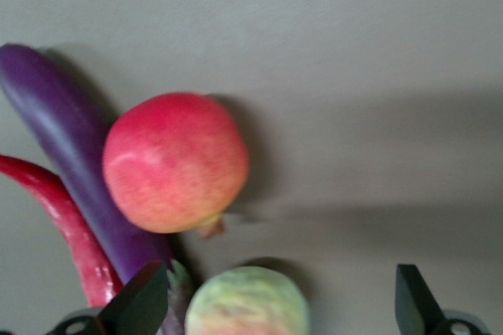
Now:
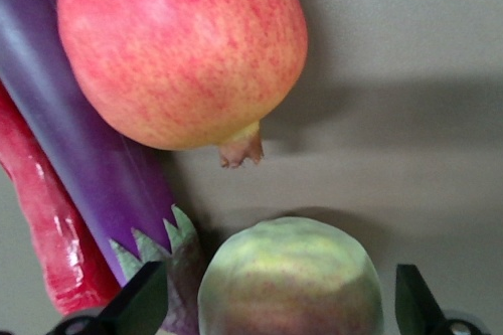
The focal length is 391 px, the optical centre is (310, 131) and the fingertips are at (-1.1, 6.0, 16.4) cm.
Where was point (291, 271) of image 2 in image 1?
[240, 304]
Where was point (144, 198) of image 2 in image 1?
[153, 256]
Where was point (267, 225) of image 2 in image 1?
[230, 273]
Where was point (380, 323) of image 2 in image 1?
out of view
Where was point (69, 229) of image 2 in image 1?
[105, 275]
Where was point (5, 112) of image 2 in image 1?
[65, 200]
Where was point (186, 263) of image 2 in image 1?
[183, 297]
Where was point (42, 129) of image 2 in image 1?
[91, 216]
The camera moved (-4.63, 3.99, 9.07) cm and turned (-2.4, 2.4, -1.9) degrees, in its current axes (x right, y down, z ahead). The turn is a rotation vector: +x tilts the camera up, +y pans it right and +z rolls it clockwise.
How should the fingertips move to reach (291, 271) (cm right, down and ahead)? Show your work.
In image 1: (240, 304)
Lens distortion: small
Corrected for the turn = (240, 304) rotated by (2.4, -2.4, 1.9) degrees = (219, 284)
Parallax in x = 219 - 291 = -72 px
Pixels from centre = 219 - 310 = -91 px
Depth = (focal length * move right - pixels from centre * move ahead) / parallax = (391 * (-4.63) - (-91) * 9.07) / (-72) = (-1810.33 - (-825.37)) / (-72) = -984.96 / (-72) = 13.7 cm
Right of the camera = (x - centre x) * depth / focal length = (291 - 310) * 13.7 / 391 = -0.7 cm
Down from the camera = (y - centre y) * depth / focal length = (271 - 131) * 13.7 / 391 = 4.9 cm
From the fingertips = (right, down, depth) - fingertips = (-0.7, 4.9, 13.7) - (-1.1, 6.0, 16.4) = (0.4, -1.1, -2.7) cm
Would closing now pinch that exact spot? maybe
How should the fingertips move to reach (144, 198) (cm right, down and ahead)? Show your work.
In image 1: (153, 256)
Lens distortion: small
Corrected for the turn = (153, 256) rotated by (2.4, -2.4, 1.9) degrees = (132, 235)
Parallax in y = 235 - 198 = 37 px
Pixels from centre = 235 - 131 = 104 px
Depth = (focal length * move down - pixels from centre * move ahead) / parallax = (391 * 3.99 - 104 * 9.07) / 37 = (1560.09 - 943.28) / 37 = 616.81 / 37 = 16.7 cm
Right of the camera = (x - centre x) * depth / focal length = (144 - 310) * 16.7 / 391 = -7.1 cm
Down from the camera = (y - centre y) * depth / focal length = (198 - 131) * 16.7 / 391 = 2.9 cm
From the fingertips = (right, down, depth) - fingertips = (-7.1, 2.9, 16.7) - (-1.1, 6.0, 16.4) = (-6.0, -3.1, 0.3) cm
Would closing now pinch that exact spot? no
